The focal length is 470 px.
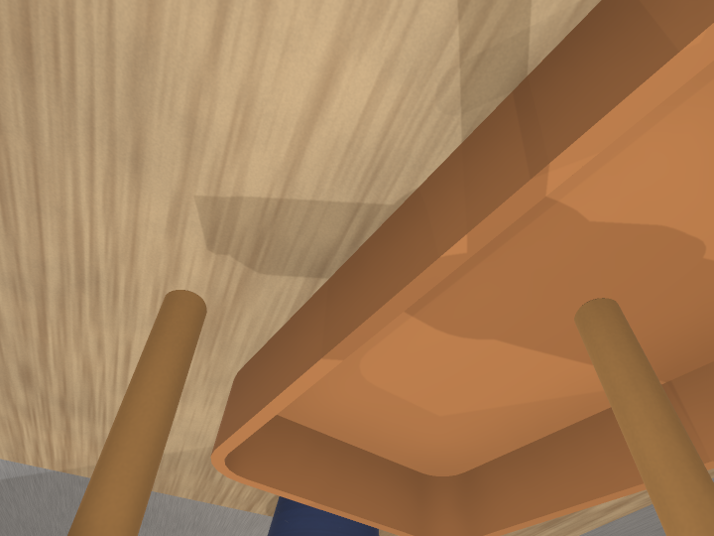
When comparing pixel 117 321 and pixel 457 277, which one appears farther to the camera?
pixel 117 321

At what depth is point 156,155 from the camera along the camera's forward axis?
0.135 m

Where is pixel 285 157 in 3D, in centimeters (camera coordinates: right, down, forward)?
(-2.0, -3.1, 13.3)

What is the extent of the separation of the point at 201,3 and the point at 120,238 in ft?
0.277

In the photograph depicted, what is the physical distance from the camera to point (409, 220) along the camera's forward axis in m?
0.131

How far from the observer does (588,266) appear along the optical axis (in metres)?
0.149

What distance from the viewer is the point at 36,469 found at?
29.8cm

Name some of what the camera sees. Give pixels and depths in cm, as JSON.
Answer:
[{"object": "tray", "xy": [500, 331], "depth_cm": 17.3}]

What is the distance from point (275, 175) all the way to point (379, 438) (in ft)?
0.499

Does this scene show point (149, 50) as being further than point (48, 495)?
No

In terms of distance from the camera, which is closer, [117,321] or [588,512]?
[117,321]

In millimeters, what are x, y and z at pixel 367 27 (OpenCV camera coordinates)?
(2, -56, 109)

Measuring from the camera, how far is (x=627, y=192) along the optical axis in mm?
130

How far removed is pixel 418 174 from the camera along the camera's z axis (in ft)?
0.440

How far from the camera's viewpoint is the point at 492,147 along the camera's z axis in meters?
0.111

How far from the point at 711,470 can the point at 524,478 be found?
10.6 cm

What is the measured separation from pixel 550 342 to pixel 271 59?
13.7 centimetres

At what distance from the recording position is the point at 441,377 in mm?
195
